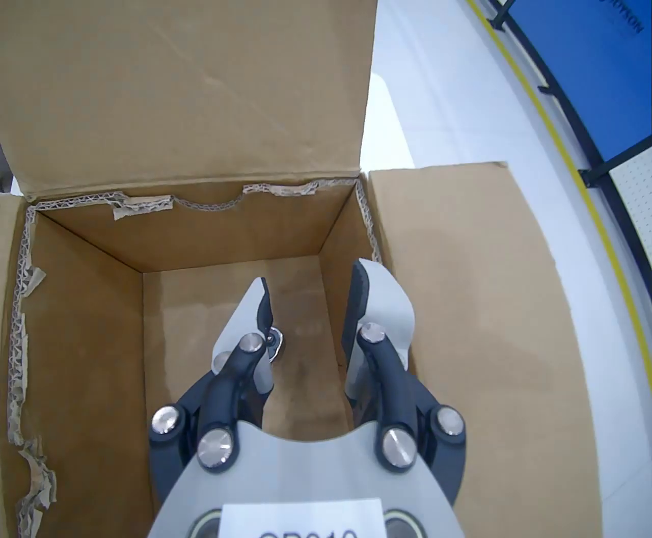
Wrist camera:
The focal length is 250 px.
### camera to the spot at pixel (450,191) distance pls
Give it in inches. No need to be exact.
8 inches

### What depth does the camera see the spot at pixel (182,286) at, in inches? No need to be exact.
11 inches

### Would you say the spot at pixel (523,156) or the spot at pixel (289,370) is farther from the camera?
The spot at pixel (523,156)

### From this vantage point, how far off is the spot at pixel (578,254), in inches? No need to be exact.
50 inches

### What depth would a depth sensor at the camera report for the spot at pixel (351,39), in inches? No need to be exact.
5 inches

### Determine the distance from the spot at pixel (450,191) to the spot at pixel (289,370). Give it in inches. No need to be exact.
10 inches

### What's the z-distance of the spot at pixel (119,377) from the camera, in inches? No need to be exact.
8 inches

